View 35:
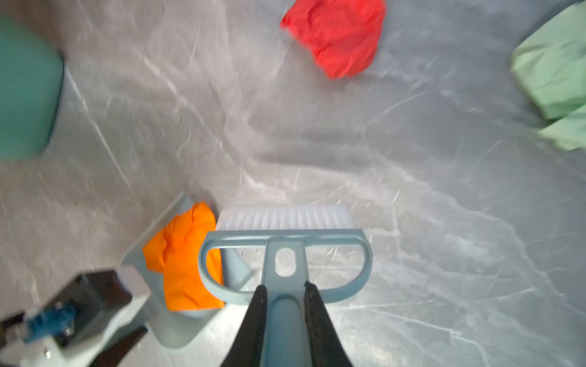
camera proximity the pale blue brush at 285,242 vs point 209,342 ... pale blue brush at 285,242
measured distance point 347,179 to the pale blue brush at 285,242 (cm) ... 13.0
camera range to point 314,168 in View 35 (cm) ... 23.1
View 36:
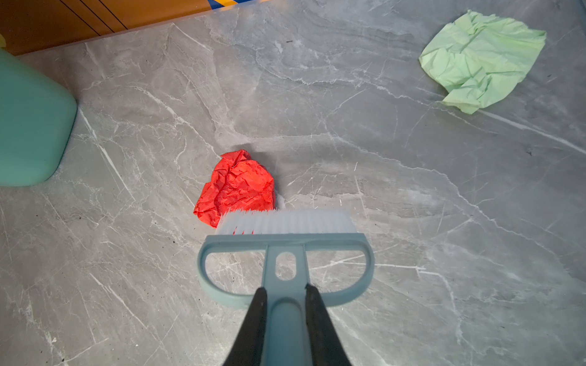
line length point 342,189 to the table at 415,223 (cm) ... 8.9
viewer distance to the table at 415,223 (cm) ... 24.5
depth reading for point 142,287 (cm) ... 28.4
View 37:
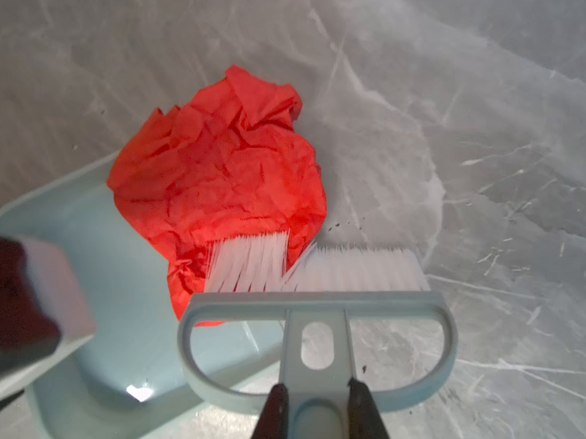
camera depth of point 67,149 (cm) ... 19.0
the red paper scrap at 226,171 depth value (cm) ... 16.8
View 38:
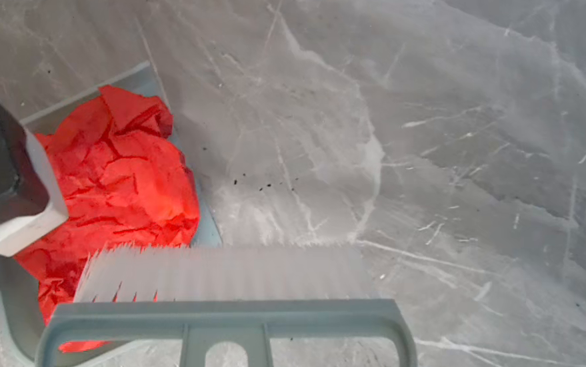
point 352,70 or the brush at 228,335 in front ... brush at 228,335
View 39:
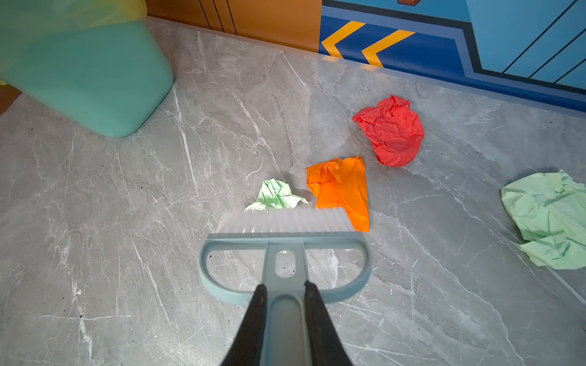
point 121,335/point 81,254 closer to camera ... point 121,335
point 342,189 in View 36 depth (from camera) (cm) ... 26.7
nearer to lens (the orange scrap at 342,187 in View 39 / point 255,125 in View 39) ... orange scrap at 342,187 in View 39
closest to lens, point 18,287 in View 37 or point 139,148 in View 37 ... point 18,287 in View 37
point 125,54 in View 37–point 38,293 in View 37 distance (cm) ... 15.0
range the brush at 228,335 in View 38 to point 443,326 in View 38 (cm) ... 15.8
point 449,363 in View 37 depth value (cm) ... 10.3
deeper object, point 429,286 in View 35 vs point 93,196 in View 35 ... point 93,196 in View 35
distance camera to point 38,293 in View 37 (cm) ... 8.4
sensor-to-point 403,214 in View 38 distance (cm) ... 24.3
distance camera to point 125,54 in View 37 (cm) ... 18.9
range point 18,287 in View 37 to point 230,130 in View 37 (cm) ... 11.0
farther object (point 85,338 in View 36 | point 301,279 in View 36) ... point 85,338 in View 36
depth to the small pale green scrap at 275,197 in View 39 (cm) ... 30.8
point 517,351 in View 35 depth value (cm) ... 18.0
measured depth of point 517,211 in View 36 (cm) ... 23.1
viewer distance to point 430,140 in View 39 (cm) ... 33.3
